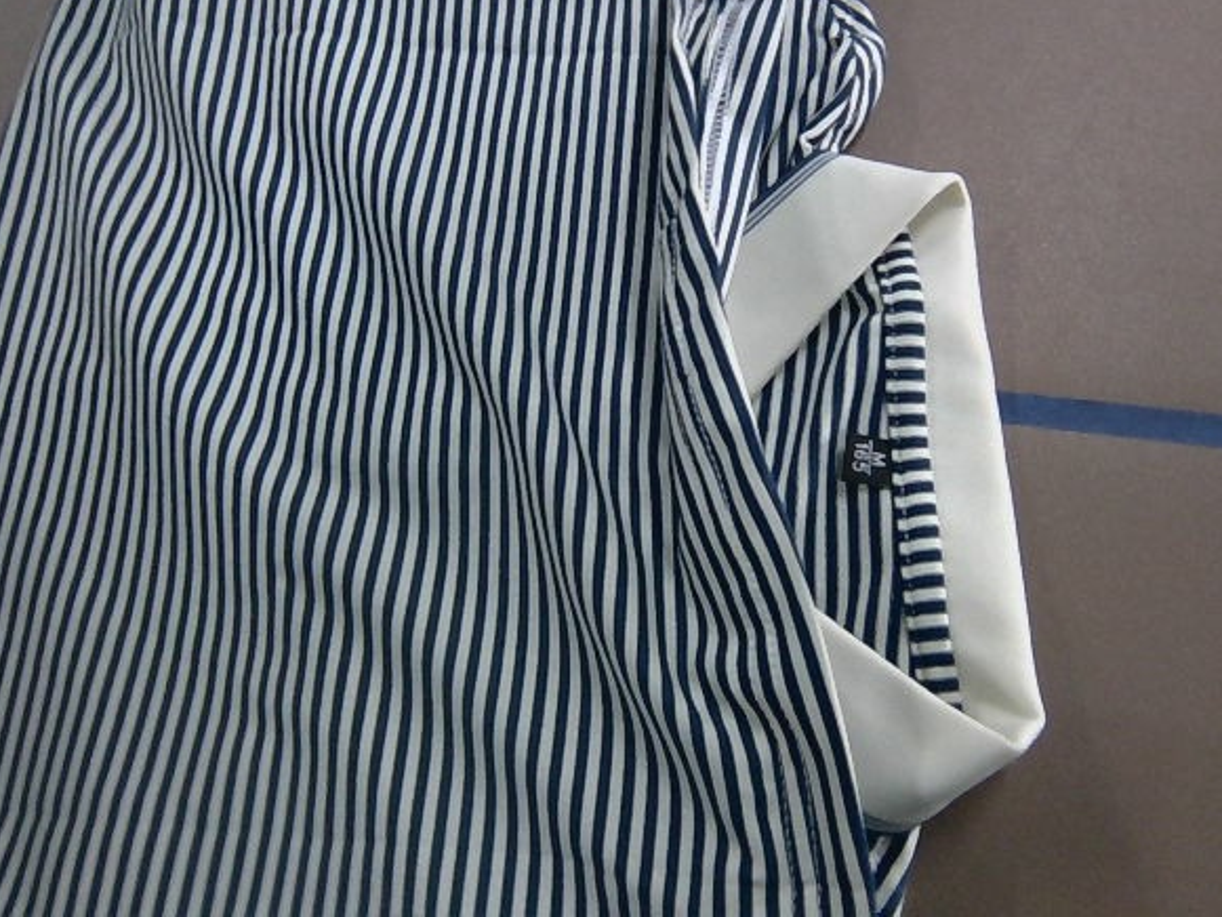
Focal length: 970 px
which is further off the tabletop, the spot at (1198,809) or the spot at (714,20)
spot at (714,20)
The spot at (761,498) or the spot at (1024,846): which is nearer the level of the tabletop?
spot at (1024,846)
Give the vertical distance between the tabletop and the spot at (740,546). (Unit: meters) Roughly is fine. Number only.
0.03
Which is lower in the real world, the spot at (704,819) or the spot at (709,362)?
spot at (704,819)
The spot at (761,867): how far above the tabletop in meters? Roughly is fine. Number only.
0.02
